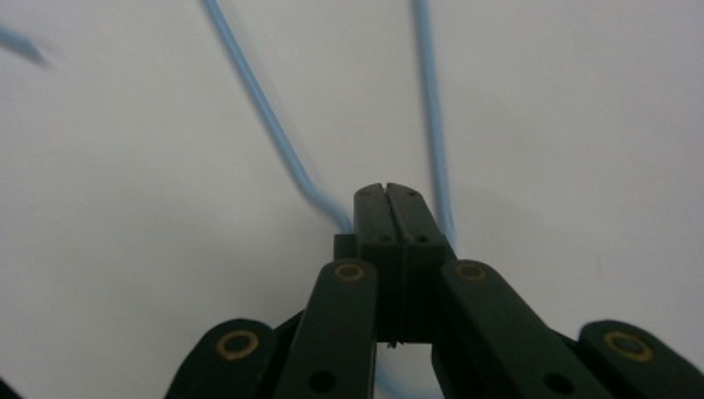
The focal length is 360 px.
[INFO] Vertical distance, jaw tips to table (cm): 6
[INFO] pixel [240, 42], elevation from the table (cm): 0
